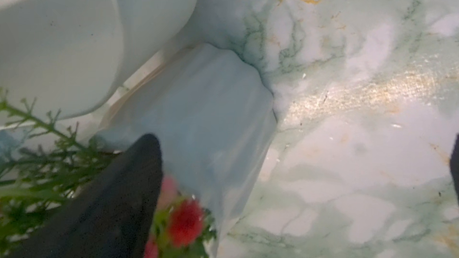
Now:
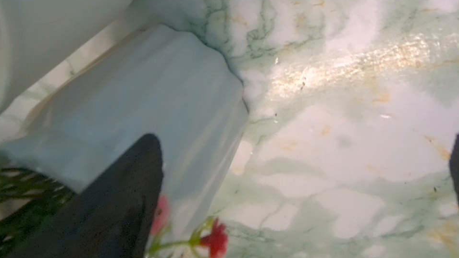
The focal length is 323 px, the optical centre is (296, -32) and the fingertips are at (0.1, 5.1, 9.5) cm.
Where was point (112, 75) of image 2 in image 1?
[173, 83]
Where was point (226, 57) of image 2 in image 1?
[260, 72]
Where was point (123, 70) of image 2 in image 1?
[182, 80]
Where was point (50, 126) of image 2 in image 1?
[131, 119]
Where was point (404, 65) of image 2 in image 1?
[412, 80]
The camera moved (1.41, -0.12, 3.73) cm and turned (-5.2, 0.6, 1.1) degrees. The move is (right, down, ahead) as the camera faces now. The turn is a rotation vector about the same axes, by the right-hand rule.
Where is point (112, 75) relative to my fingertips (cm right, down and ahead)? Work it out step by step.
In image 1: (173, 83)
Lens distortion: small
Corrected for the turn = (173, 83) rotated by (5.2, -0.6, -1.1) degrees = (174, 54)
Disparity in x = 174 - 112 = 62 px
Pixels from centre = 174 - 296 = -122 px
Depth = (focal length * move right - pixels from centre * move ahead) / disparity = (323 * 1.41 - (-122) * 3.73) / 62 = (455.43 - (-455.06)) / 62 = 910.49 / 62 = 14.7 cm
Right of the camera ~ -8.4 cm
Down from the camera ~ 4.5 cm
From the fingertips = (right, down, depth) - fingertips = (-8.4, 4.5, 14.7) - (0.1, 5.1, 9.5) = (-8.5, -0.6, 5.2) cm
Between the fingers? no
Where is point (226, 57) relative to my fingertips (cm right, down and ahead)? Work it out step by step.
In image 1: (260, 72)
Lens distortion: small
Corrected for the turn = (260, 72) rotated by (5.2, -0.6, -1.1) degrees = (259, 41)
Disparity in x = 259 - 226 = 33 px
Pixels from centre = 259 - 296 = -37 px
Depth = (focal length * move right - pixels from centre * move ahead) / disparity = (323 * 1.41 - (-37) * 3.73) / 33 = (455.43 - (-138.01)) / 33 = 593.44 / 33 = 18.0 cm
Right of the camera ~ -3.9 cm
Down from the camera ~ 4.6 cm
From the fingertips = (right, down, depth) - fingertips = (-3.9, 4.6, 18.0) - (0.1, 5.1, 9.5) = (-4.0, -0.5, 8.5) cm
Between the fingers? no
